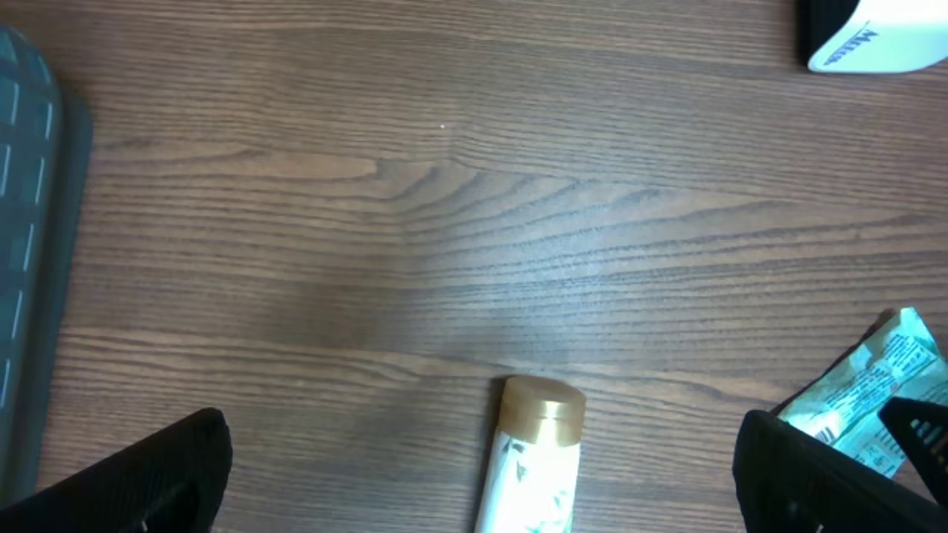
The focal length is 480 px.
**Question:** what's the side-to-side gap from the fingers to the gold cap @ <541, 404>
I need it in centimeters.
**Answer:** Roughly 3.6 cm to the right.

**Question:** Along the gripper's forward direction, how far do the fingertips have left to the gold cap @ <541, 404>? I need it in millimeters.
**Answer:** Close to 130 mm.

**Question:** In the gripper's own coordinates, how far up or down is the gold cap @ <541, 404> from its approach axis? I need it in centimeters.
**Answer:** It's 10.9 cm down in the gripper's frame.

